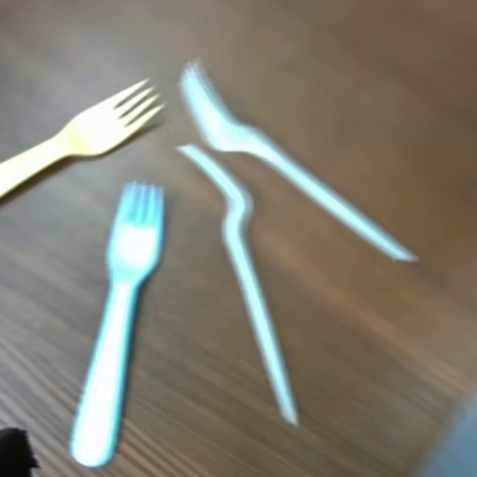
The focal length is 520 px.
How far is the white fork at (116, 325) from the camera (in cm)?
29.0
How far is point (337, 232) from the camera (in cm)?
30.6
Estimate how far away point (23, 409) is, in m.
0.286
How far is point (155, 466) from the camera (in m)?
0.291
